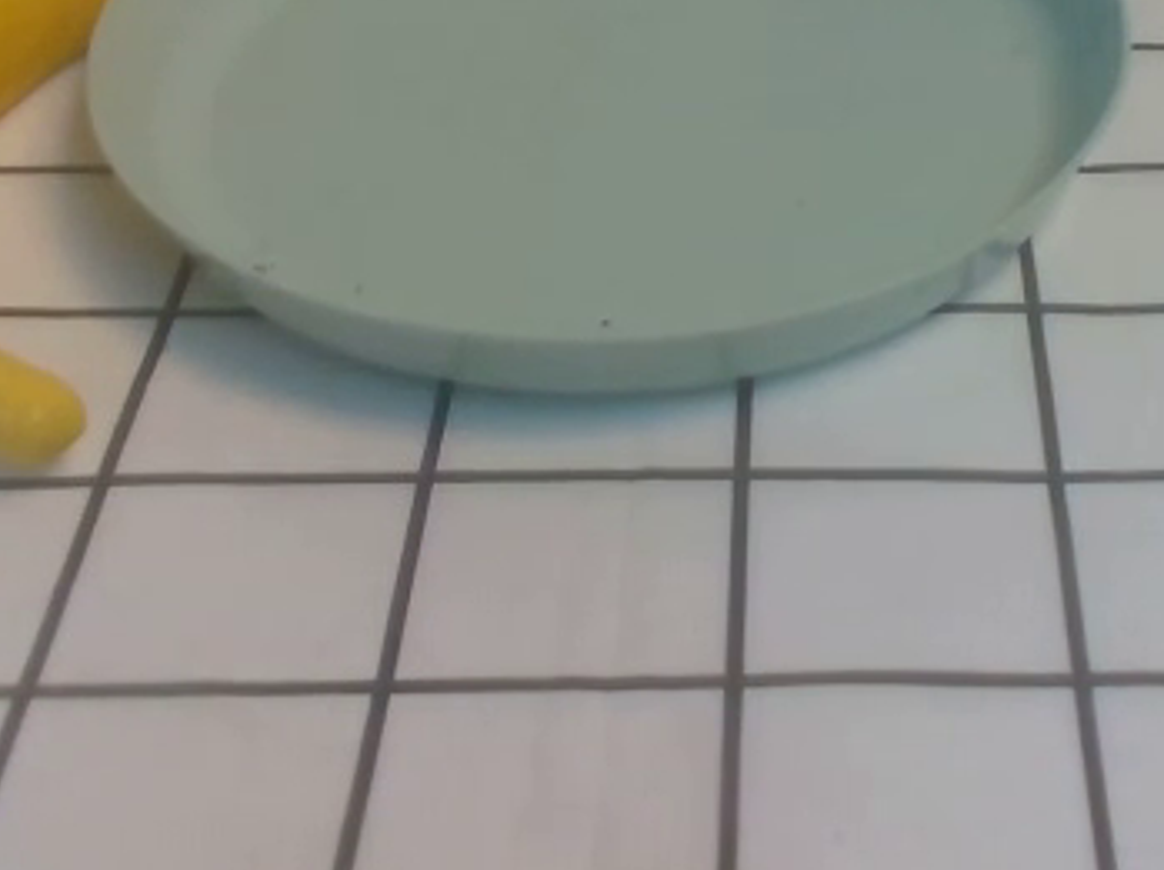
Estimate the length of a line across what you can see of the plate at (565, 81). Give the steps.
True span: about 18.5 cm
Edge pixels: (88, 86), (1115, 86)
Span in the image = 1115 - 88 = 1027 px
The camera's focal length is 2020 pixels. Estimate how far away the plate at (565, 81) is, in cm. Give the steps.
Distance = focal length * true span / span in the image = 2020 * 18.5 / 1027 = 36.4 cm
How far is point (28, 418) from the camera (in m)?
0.302
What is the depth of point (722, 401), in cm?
32.6
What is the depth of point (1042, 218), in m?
0.353
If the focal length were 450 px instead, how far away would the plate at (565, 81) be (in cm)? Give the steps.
Distance = focal length * true span / span in the image = 450 * 18.5 / 1027 = 8.1 cm
